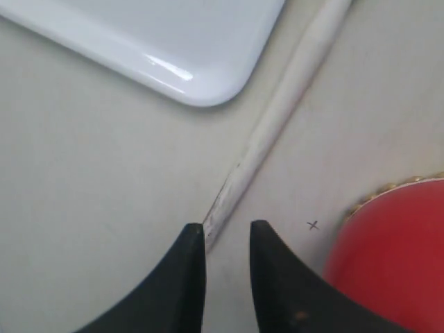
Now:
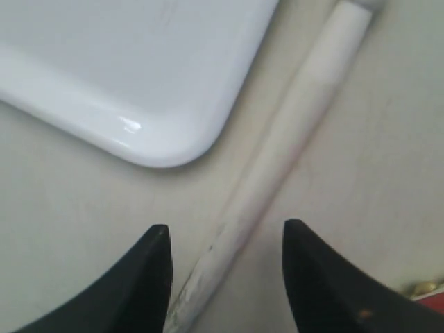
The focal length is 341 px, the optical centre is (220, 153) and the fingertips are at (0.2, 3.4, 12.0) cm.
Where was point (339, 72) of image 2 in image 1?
[332, 33]
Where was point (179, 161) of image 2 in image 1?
[218, 101]
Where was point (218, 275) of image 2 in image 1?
[243, 185]
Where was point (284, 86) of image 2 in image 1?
[294, 44]
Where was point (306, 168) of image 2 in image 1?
[308, 104]
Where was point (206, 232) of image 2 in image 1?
[235, 153]
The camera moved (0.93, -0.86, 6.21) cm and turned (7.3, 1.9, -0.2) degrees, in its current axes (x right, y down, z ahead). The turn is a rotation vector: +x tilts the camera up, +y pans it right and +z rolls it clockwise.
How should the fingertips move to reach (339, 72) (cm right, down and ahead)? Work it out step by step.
In image 1: (332, 33)
Lens distortion: small
With the camera's turn undone = (332, 33) rotated by (-7.3, -1.9, 0.2) degrees = (316, 81)
Shift in x = 316 − 339 = -23 px
Pixels from centre = 316 − 220 = 96 px
Depth = (focal length × move right − pixels from centre × move ahead) / shift = (341 × 0.93 − 96 × 6.21) / (-23) = (317.13 − 596.16) / (-23) = -279.03 / (-23) = 12.1 cm
Right of the camera = (x − centre x) × depth / focal length = (339 − 220) × 12.1 / 341 = 4.2 cm
Down from the camera = (y − centre y) × depth / focal length = (72 − 153) × 12.1 / 341 = -2.9 cm
From the fingertips = (right, down, depth) − fingertips = (4.2, -2.9, 12.1) − (0.2, 3.4, 12.0) = (4.0, -6.3, 0.1) cm
Would closing now pinch that exact spot? no
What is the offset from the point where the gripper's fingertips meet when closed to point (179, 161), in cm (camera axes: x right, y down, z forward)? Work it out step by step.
In image 1: (218, 101)
Lens distortion: small
With the camera's turn undone = (218, 101) rotated by (-7.3, -1.9, 0.2) degrees = (207, 145)
Shift in x = 207 − 179 = 28 px
Pixels from centre = 207 − 220 = -13 px
Depth = (focal length × move right − pixels from centre × move ahead) / shift = (341 × 0.93 − (-13) × 6.21) / 28 = (317.13 − (-80.73)) / 28 = 397.86 / 28 = 14.2 cm
Right of the camera = (x − centre x) × depth / focal length = (179 − 220) × 14.2 / 341 = -1.7 cm
Down from the camera = (y − centre y) × depth / focal length = (161 − 153) × 14.2 / 341 = 0.3 cm
From the fingertips = (right, down, depth) − fingertips = (-1.7, 0.3, 14.2) − (0.2, 3.4, 12.0) = (-1.9, -3.1, 2.2) cm
Would closing now pinch that exact spot? no
